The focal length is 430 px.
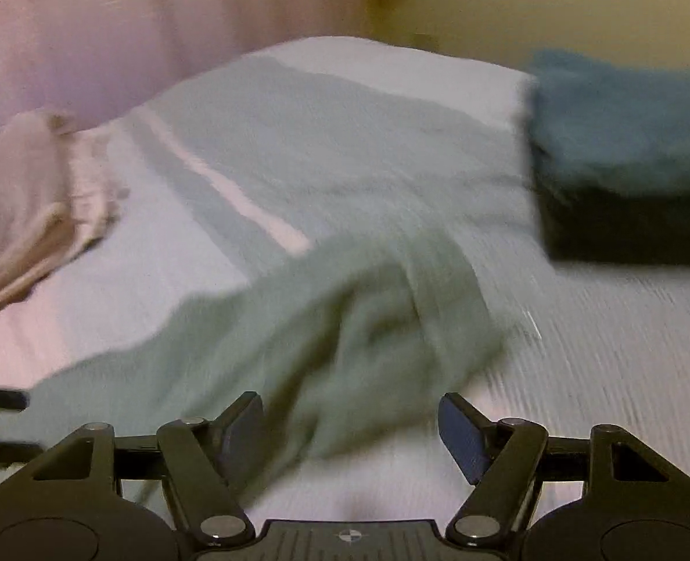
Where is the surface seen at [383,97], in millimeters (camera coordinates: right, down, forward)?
(60, -288, 626)

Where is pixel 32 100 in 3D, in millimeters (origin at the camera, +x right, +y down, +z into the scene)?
(-1131, -659, 1138)

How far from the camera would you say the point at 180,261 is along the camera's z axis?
0.458 meters

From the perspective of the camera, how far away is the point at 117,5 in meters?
1.120

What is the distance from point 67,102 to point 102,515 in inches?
65.77

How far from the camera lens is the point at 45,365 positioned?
1.273ft

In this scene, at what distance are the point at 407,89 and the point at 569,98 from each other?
0.328m

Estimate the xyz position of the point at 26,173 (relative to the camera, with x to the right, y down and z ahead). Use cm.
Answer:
(-48.3, -16.6, 50.1)

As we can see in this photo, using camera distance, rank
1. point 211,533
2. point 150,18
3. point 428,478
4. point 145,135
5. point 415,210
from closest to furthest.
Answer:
1. point 211,533
2. point 428,478
3. point 415,210
4. point 145,135
5. point 150,18

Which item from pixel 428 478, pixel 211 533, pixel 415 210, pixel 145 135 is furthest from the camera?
pixel 145 135

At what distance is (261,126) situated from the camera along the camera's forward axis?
2.160 ft

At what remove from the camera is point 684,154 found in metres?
0.249

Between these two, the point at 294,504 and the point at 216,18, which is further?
the point at 216,18

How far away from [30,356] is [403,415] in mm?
438

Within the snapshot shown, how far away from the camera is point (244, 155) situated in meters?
0.600

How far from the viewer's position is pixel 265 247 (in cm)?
43.9

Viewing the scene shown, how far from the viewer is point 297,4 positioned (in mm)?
1440

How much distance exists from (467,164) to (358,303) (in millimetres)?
269

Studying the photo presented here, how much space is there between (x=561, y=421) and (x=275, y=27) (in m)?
1.688

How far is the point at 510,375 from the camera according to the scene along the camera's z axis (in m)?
0.267

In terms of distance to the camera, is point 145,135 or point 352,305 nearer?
point 352,305

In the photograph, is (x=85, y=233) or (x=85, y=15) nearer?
(x=85, y=233)

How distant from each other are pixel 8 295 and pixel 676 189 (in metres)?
0.789
